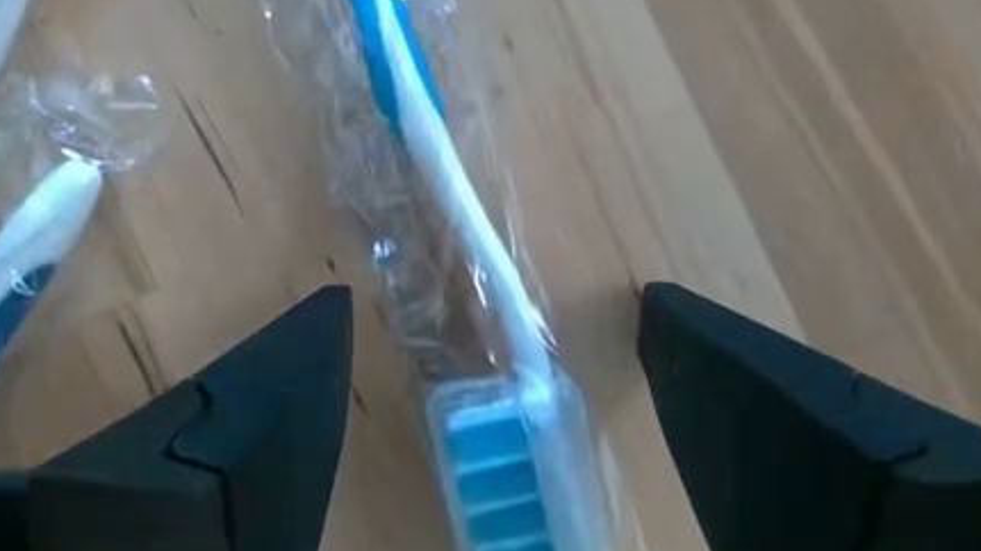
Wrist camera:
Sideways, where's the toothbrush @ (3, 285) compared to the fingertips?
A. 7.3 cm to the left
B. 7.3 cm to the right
A.
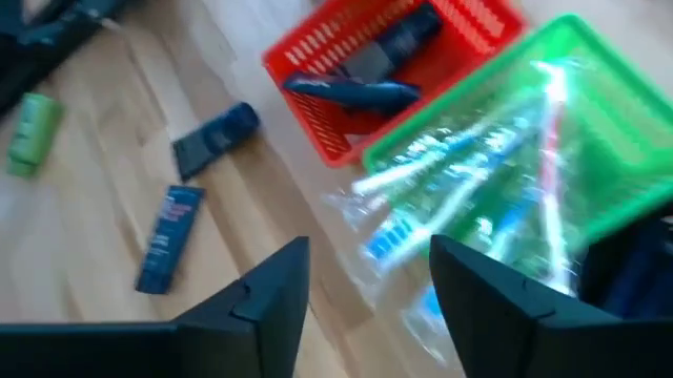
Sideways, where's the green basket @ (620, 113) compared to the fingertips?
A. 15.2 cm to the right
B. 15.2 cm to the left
A.
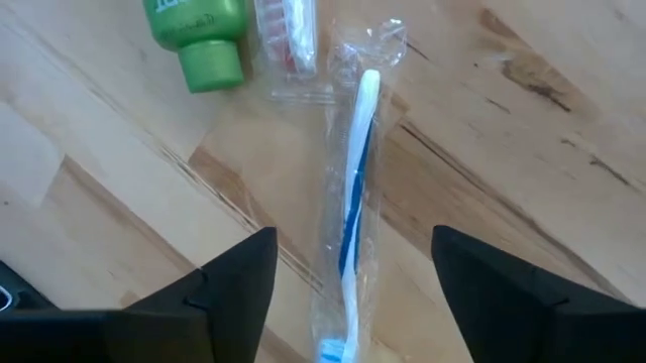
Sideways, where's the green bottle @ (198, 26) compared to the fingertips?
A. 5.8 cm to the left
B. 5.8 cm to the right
A.
